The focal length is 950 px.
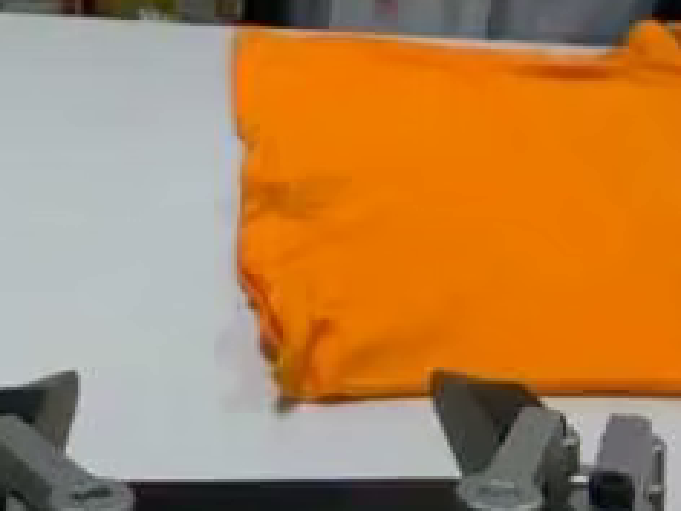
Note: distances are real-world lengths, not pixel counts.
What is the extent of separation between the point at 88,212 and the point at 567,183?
0.861 ft

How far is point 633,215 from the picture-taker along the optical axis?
20.11 inches

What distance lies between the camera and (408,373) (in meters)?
0.364

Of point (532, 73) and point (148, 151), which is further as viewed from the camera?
point (532, 73)

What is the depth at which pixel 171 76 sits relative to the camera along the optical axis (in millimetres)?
637

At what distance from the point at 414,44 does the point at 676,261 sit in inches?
12.64

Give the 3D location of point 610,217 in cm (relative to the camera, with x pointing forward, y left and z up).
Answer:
(50.8, -13.7, 2.1)

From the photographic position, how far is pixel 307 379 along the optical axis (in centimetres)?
35.5

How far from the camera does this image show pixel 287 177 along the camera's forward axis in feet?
1.648

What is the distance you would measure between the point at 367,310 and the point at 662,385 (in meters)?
0.114

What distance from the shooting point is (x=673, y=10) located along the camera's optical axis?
6.722 ft

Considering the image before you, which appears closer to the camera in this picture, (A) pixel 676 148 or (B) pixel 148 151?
(B) pixel 148 151

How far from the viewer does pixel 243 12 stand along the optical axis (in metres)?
1.954

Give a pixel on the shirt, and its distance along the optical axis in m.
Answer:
[679,223], 0.510 m

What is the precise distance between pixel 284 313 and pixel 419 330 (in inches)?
2.18

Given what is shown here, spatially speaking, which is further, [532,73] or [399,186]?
[532,73]

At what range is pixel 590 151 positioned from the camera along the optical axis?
582 mm

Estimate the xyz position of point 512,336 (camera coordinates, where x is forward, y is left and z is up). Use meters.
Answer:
(0.395, -0.067, -0.031)
